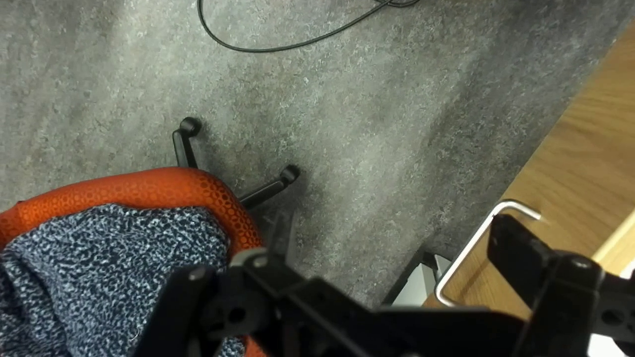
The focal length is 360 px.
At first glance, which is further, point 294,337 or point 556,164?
point 556,164

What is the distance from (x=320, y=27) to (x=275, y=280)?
1.018 m

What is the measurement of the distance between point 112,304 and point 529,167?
2.139 ft

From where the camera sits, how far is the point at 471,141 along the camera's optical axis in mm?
1009

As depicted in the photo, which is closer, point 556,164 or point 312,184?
point 556,164

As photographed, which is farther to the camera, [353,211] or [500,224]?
[353,211]

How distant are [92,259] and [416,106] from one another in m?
0.844

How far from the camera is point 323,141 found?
110.2 cm

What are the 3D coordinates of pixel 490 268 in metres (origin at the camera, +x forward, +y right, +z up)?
(0.308, 0.145, -0.076)

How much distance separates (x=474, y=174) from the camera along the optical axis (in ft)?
3.383

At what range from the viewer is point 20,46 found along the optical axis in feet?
4.056

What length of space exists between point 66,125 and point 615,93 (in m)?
1.510

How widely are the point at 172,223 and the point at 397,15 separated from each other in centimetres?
76.7

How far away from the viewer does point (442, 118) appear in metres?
1.010

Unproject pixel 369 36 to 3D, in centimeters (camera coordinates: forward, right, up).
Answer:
(99.5, 13.9, 38.9)

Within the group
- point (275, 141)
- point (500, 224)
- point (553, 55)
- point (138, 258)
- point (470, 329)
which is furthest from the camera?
point (275, 141)

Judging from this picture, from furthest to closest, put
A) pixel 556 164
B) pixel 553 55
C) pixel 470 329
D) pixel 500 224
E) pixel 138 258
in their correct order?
pixel 553 55, pixel 138 258, pixel 556 164, pixel 500 224, pixel 470 329

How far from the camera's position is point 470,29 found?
938mm

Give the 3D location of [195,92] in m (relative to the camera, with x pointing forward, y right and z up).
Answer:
(1.150, -0.390, 0.272)

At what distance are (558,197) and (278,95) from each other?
917 millimetres

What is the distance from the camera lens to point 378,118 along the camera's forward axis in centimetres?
104.9

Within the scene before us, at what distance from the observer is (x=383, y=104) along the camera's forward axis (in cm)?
103.6

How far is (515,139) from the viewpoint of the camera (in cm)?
98.3
